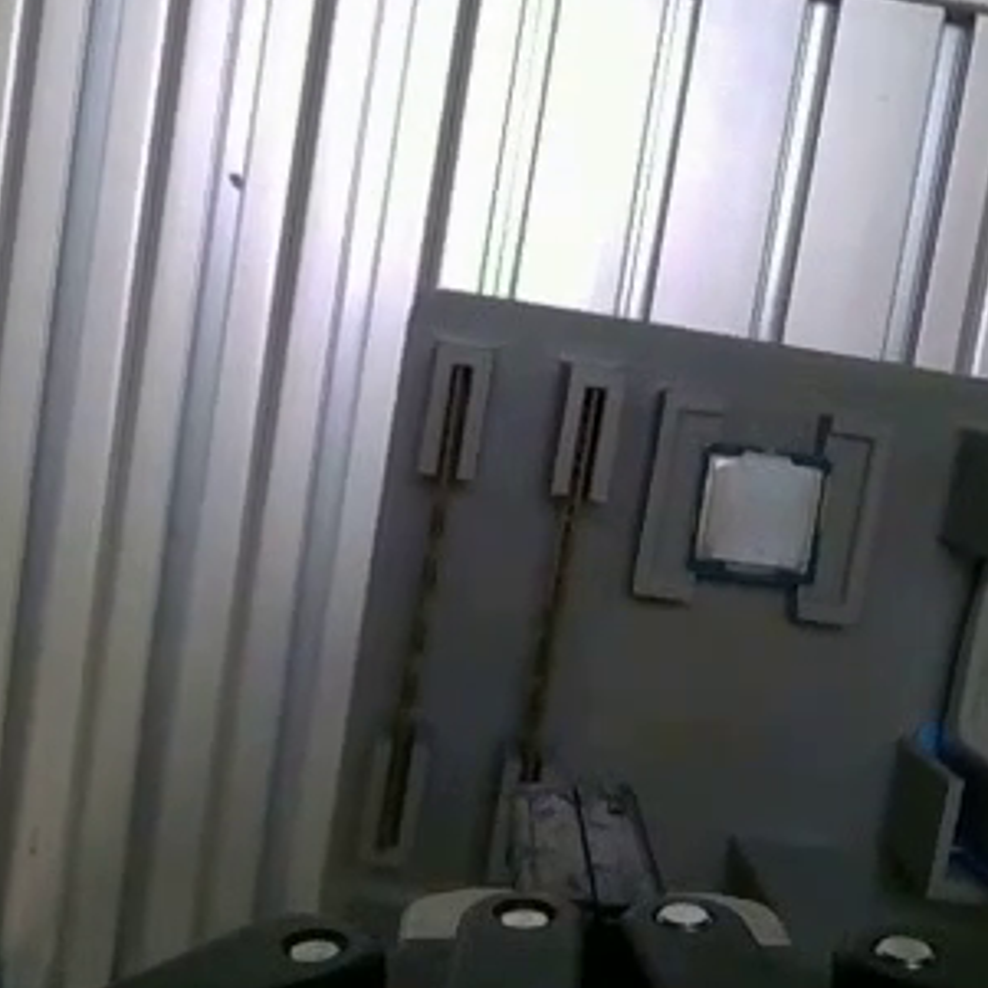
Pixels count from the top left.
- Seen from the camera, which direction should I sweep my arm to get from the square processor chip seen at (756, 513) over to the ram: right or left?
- left
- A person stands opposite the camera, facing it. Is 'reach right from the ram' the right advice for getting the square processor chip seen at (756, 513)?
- no
